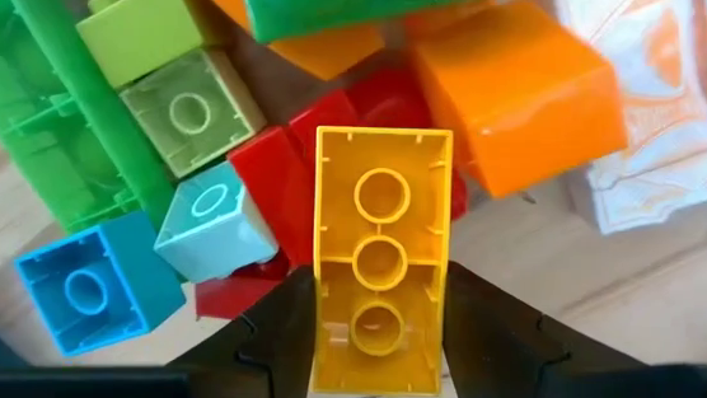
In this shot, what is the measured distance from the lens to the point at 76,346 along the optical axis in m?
0.12

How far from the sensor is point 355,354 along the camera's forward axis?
100mm

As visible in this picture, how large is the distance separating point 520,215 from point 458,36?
0.276 ft

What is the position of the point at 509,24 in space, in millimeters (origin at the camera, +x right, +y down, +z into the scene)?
(43, -48, 115)

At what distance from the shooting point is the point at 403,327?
97 mm

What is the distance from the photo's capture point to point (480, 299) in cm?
8.2

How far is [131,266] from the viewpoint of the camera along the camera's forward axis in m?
0.11

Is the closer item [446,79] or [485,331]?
[485,331]

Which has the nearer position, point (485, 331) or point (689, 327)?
point (485, 331)

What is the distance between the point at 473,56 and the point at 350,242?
0.06 m

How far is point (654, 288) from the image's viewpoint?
182 millimetres

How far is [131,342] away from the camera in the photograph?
0.651 ft

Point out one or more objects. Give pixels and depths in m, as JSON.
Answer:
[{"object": "yellow block", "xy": [378, 257], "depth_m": 0.100}]

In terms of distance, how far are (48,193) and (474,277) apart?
12.6 centimetres

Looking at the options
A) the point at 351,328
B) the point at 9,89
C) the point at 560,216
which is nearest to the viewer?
the point at 351,328

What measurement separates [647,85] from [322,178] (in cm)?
11.1

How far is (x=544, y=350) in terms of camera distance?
0.06m

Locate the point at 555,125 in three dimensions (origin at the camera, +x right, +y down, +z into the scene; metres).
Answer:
(0.048, -0.018, 0.100)
